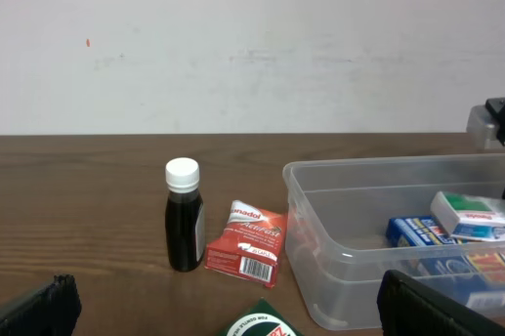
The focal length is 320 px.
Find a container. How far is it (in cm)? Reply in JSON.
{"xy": [348, 193], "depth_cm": 31.2}
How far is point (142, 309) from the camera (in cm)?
28.5
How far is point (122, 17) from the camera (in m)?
0.506
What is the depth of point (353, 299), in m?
0.233
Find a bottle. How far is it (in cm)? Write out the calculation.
Location: (185, 204)
Edges: (165, 215), (204, 213)
Size in pixels = √((204 - 165)² + (215 - 213)²) = 39 px
Real size ≈ 3.6 cm
Depth = focal length · real size / size in pixels = 320 · 3.6 / 39 = 29.5 cm
